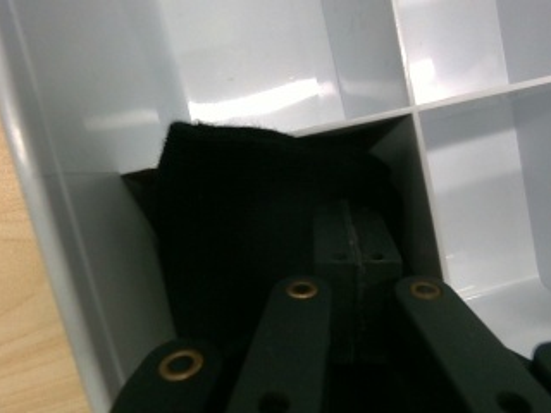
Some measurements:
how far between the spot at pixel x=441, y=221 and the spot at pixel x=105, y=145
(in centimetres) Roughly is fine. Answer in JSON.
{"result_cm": 11}
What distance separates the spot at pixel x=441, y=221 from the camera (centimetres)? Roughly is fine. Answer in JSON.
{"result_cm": 13}
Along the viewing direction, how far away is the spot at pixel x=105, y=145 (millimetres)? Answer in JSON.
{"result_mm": 72}
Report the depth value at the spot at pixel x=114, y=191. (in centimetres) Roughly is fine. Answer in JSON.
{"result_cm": 7}
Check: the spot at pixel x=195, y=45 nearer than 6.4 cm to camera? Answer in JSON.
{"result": false}
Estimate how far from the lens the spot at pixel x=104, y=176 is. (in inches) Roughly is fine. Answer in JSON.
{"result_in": 3}
